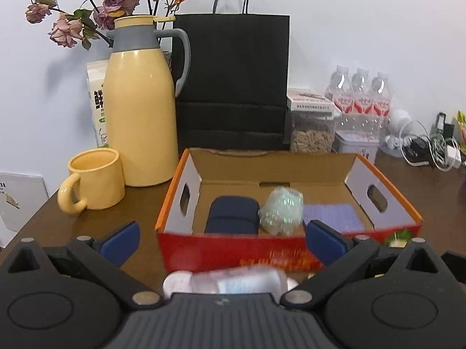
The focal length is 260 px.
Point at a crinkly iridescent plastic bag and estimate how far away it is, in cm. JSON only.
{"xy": [280, 214], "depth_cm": 32.8}
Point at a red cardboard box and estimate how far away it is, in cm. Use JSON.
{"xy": [206, 174], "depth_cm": 48.0}
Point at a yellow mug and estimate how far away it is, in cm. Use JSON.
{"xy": [96, 179], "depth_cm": 38.0}
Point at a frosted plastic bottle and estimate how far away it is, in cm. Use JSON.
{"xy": [340, 93], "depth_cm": 60.7}
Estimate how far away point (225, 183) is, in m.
0.48
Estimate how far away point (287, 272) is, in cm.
27.8
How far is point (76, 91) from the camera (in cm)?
67.3
